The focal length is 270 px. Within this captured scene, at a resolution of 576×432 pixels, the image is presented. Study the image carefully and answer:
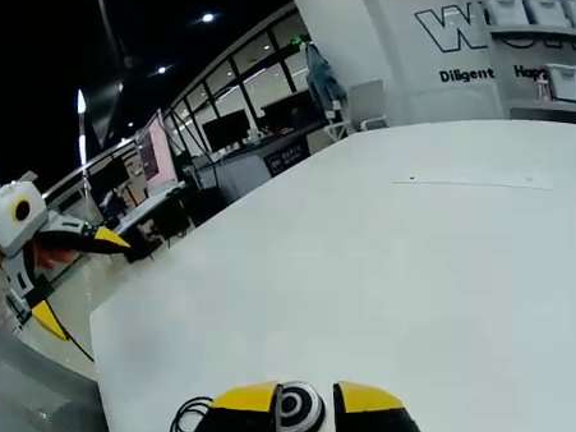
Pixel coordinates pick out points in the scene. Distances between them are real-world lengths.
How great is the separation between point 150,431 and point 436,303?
28.7 centimetres

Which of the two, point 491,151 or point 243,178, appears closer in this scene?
point 491,151

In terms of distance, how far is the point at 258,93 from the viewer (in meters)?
4.145

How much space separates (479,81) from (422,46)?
0.587 metres

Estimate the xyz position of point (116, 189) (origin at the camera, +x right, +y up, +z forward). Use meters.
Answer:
(-2.604, 0.491, 3.532)

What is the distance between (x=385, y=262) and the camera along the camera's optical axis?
0.900 feet

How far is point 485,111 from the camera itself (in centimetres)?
79.6

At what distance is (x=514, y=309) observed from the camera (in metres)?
0.148

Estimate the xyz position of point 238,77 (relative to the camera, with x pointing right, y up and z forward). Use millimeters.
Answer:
(-863, 2415, 4183)

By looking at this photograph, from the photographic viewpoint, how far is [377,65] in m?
2.056

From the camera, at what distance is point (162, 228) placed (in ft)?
12.113

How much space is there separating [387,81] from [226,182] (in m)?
1.784

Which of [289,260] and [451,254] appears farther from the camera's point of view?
[289,260]

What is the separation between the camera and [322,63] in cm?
223.5

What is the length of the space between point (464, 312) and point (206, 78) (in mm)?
5486

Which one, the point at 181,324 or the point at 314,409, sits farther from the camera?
the point at 181,324

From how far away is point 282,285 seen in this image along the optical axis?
0.309 meters
